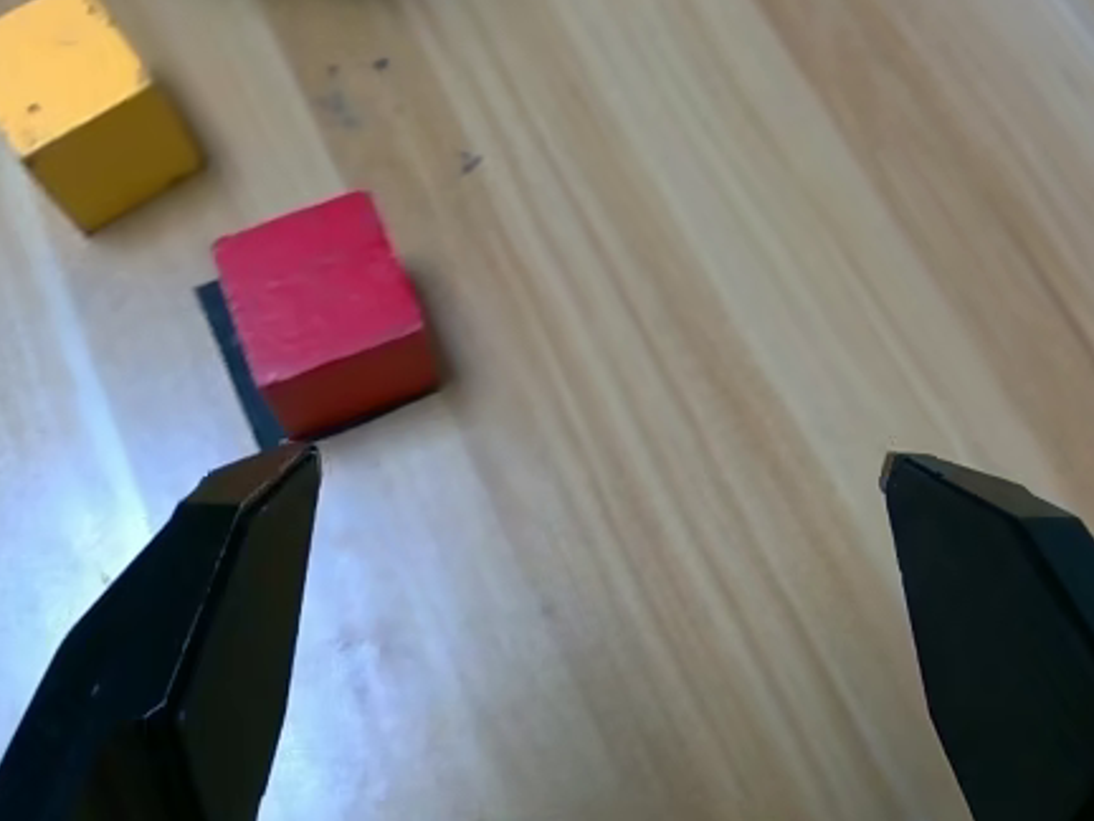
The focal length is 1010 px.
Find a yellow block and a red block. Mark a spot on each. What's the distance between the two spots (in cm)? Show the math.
Yellow block: at (77, 102), depth: about 24.4 cm
Red block: at (322, 307), depth: about 22.7 cm
Difference in the image plane: about 8.3 cm
Depth difference = 24.4 - 22.7 = 1.7 cm
Straight-line distance = sqrt(difference in the image plane^2 + depth difference^2) = sqrt(8.3^2 + 1.7^2) = 8.5 cm
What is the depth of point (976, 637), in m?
0.10
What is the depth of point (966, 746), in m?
0.10
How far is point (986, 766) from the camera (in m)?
0.10
